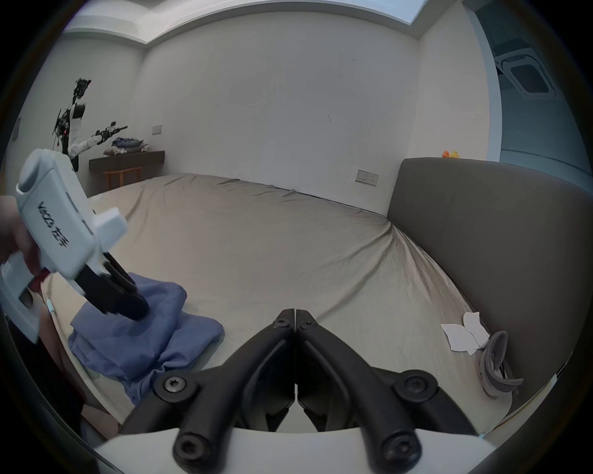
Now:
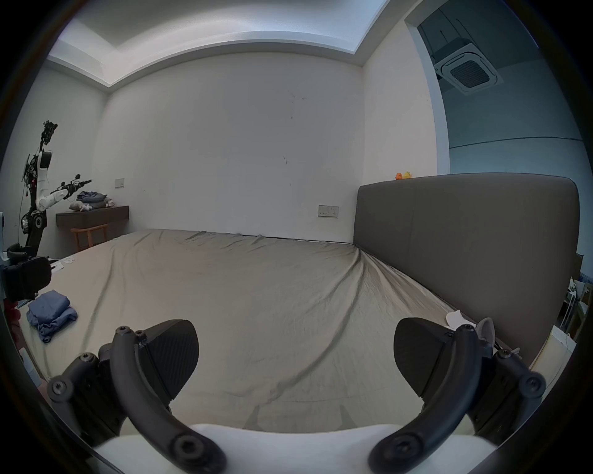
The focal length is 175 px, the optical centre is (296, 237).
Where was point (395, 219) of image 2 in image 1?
[435, 198]
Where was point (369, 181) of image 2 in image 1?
[414, 155]
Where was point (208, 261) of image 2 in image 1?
[234, 204]
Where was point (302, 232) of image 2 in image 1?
[336, 194]
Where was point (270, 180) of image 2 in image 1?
[311, 136]
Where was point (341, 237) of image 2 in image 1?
[376, 207]
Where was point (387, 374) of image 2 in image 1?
[388, 356]
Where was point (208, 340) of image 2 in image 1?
[212, 274]
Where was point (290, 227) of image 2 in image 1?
[325, 187]
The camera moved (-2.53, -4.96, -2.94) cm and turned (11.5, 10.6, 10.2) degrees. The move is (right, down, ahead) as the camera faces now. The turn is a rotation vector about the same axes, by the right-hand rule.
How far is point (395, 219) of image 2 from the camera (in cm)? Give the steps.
Match in image 1: (435, 198)
Lens distortion: too large to triangulate
Estimated depth ≈ 86.9 cm
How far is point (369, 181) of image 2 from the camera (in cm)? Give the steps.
Match in image 1: (414, 155)
Lens distortion: too large to triangulate
Estimated depth ≈ 130.0 cm
